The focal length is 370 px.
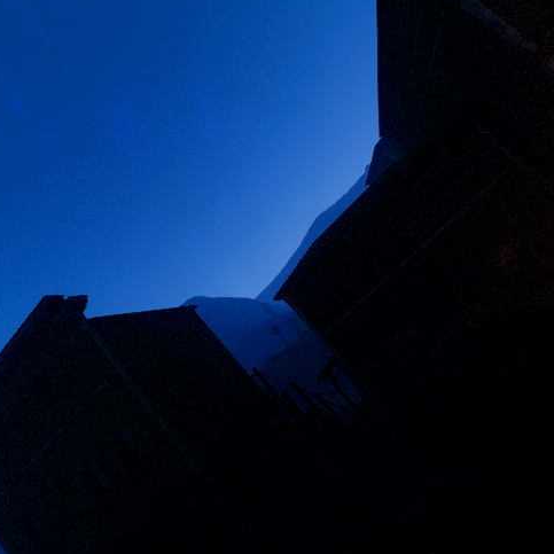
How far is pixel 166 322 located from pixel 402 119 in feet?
47.7

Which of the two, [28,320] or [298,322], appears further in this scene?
[298,322]

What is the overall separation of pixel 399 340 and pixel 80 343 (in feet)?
37.3

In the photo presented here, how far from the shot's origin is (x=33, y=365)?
1376 centimetres

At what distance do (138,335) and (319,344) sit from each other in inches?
1179

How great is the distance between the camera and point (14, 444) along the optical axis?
1399 centimetres

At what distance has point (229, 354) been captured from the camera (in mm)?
19981

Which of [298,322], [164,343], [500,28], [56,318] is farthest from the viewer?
[298,322]

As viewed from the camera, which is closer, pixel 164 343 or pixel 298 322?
pixel 164 343

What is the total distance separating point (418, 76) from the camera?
534 inches

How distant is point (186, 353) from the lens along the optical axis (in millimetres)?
16683

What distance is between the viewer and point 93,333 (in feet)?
42.6

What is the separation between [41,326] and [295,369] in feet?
93.3

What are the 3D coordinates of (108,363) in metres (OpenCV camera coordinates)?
(-6.16, 3.20, 12.82)

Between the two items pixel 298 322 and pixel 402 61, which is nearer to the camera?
pixel 402 61

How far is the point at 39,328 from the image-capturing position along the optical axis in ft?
44.6

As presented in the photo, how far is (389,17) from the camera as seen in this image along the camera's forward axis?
12.0 metres

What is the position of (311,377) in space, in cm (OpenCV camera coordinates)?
(338, 1060, 3713)

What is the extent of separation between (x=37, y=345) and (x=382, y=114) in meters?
18.8

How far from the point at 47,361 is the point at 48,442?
318cm

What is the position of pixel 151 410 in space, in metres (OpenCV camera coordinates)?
(-4.41, 4.72, 12.29)

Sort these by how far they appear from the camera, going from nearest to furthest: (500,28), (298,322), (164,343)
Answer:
(500,28)
(164,343)
(298,322)

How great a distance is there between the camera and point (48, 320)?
517 inches
